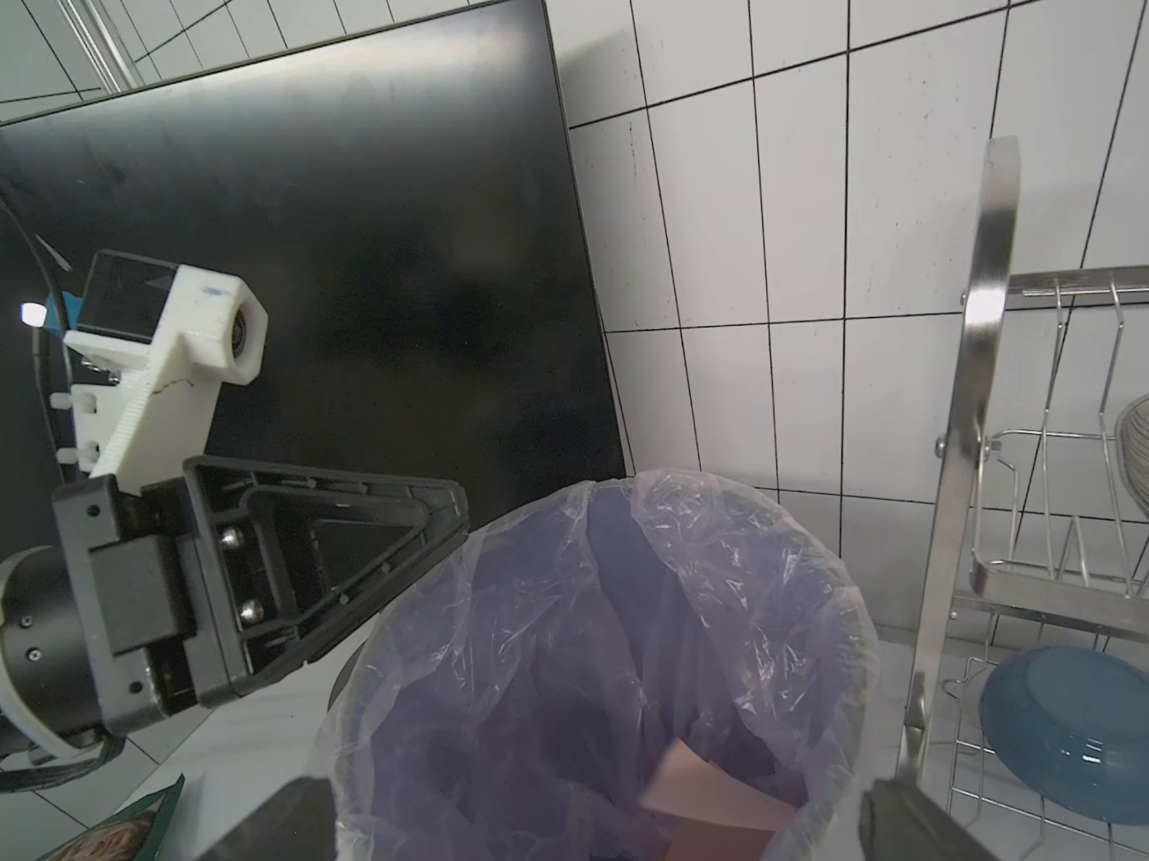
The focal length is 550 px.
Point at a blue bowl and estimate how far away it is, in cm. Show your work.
Position in the image: (1091, 733)
Endpoints: (1055, 802), (1129, 664)
Apparent span = √((1129 - 1055)² + (802 - 664)²) = 157 px
Actual span ≈ 9.9 cm
Depth = focal length × actual span / apparent span = 550 × 9.9 / 157 = 34.7 cm
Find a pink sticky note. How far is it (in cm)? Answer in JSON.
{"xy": [680, 774], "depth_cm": 40.5}
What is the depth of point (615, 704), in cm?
42.7
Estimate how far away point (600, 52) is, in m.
0.40
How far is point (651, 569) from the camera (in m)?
0.37
